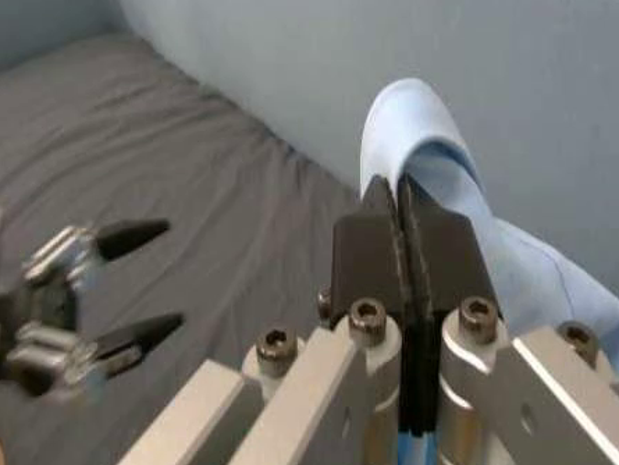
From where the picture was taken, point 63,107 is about 1069 mm away.
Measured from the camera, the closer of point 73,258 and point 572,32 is point 73,258.
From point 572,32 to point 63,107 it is 1037 mm.
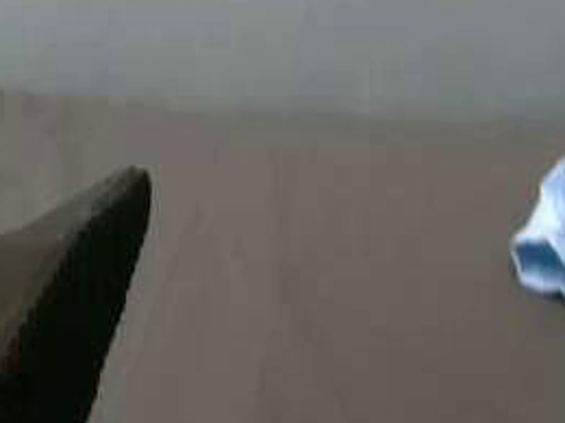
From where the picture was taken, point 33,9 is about 729 mm away.
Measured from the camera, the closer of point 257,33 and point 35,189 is point 35,189.
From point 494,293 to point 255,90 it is 365 mm.
